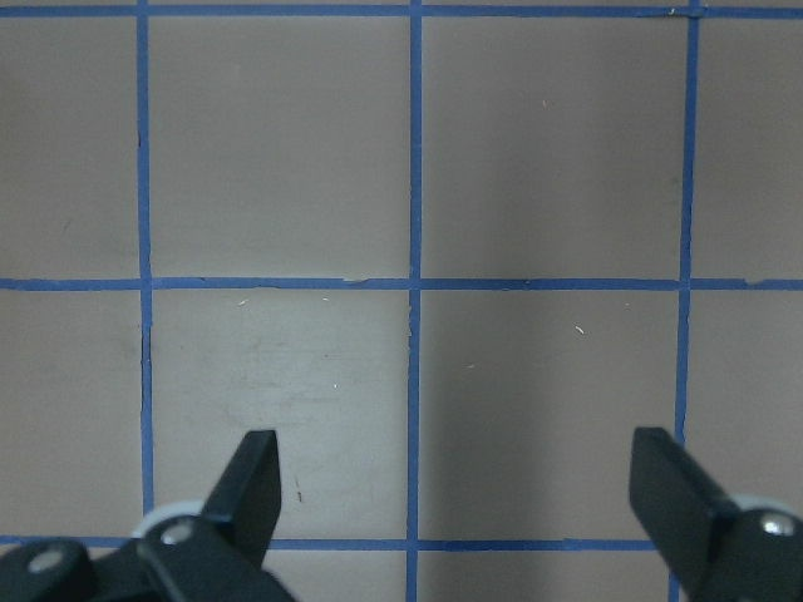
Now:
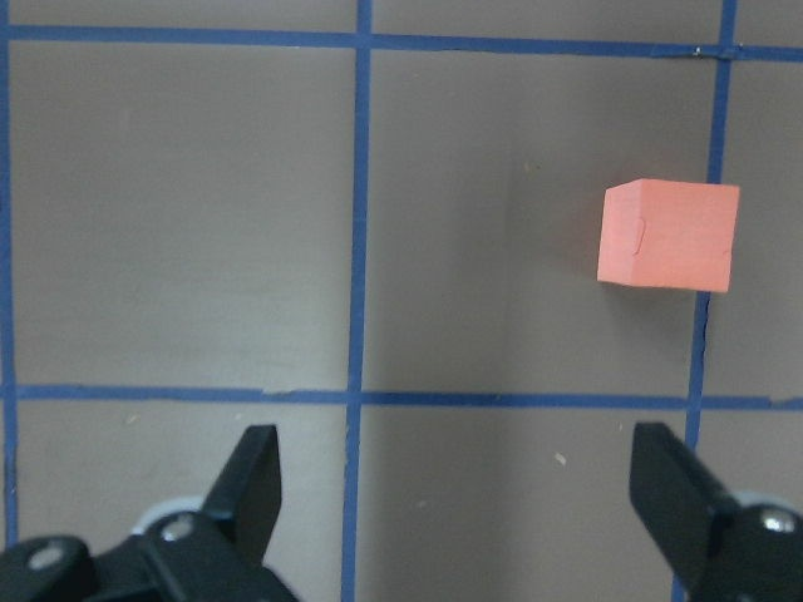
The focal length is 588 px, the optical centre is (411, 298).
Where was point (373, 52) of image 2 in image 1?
[423, 19]
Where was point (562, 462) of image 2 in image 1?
[580, 334]
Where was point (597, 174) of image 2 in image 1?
[599, 106]
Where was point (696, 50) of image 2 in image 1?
[671, 11]
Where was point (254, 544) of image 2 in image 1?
on the gripper
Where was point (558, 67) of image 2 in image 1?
[566, 25]
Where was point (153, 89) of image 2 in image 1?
[261, 50]
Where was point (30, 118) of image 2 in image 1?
[169, 73]
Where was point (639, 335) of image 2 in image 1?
[637, 231]
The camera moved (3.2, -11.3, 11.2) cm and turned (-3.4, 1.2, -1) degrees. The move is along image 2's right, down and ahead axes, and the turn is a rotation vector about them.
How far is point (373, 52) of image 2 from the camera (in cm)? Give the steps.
Same point in image 1: (423, 19)
Lens distortion: small
Without the rotation = (423, 19) rotated by (3.4, -1.2, 1) degrees = (416, -25)
Shift in y = -25 − 52 = -77 px
Pixels from centre = -25 − 298 = -323 px
Depth = (focal length × move down − pixels from centre × move ahead) / shift = (588 × (-11.3) − (-323) × 11.2) / (-77) = (-6644.4 − (-3617.6)) / (-77) = -3026.8 / (-77) = 39.3 cm
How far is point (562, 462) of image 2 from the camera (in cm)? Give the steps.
Same point in image 1: (580, 334)
Lens distortion: small
Without the rotation = (580, 334) rotated by (3.4, -1.2, 1) degrees = (566, 302)
Shift in y = 302 − 462 = -160 px
Pixels from centre = 302 − 298 = 4 px
Depth = (focal length × move down − pixels from centre × move ahead) / shift = (588 × (-11.3) − 4 × 11.2) / (-160) = (-6644.4 − 44.8) / (-160) = -6689.2 / (-160) = 41.8 cm
